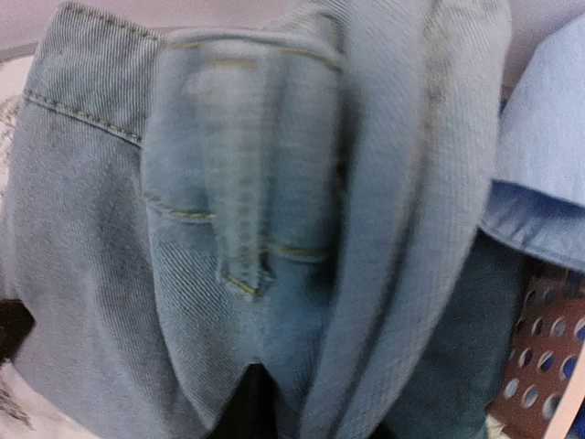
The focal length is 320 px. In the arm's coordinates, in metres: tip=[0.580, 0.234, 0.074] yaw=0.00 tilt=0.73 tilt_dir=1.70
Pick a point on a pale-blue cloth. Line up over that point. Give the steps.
Pale-blue cloth: pixel (539, 165)
Where the gripper would land: (288, 377)
Error right in the picture ≈ 0.090 m
Error up in the picture ≈ 0.064 m
Picture right, in the arm's axes = (cos(yaw), sin(yaw)) = (cos(0.00), sin(0.00)) = (1.000, 0.000)
Picture up, in the arm's axes = (-sin(yaw), cos(yaw)) = (0.000, 1.000)
Move = error right × picture right + error up × picture up = 0.090 × (1.000, 0.000) + 0.064 × (0.000, 1.000) = (0.090, 0.064) m
New position = tip + move = (0.580, 0.234) + (0.090, 0.064) = (0.670, 0.298) m
Length of the move = √(0.090² + 0.064²) = 0.110 m
Lined up before moving (within 0.02 m)? 0.110 ≥ 0.02, so no
